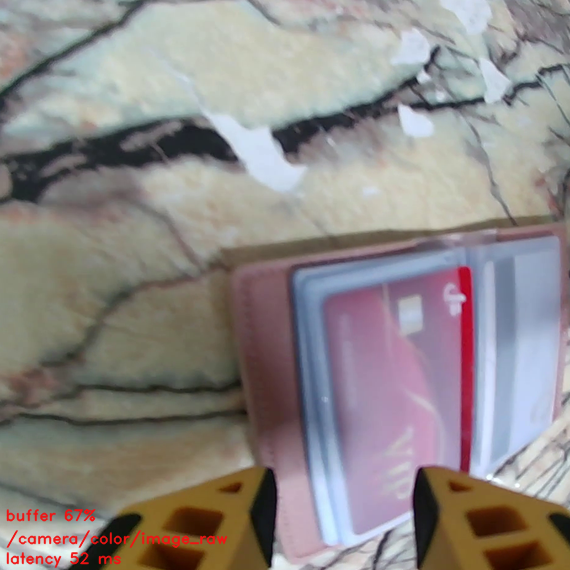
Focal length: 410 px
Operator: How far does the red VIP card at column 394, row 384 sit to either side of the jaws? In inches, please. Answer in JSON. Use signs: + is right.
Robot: {"right_in": 0.8}
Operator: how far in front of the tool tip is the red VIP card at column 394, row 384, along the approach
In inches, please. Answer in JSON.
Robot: {"answer_in": 1.2}
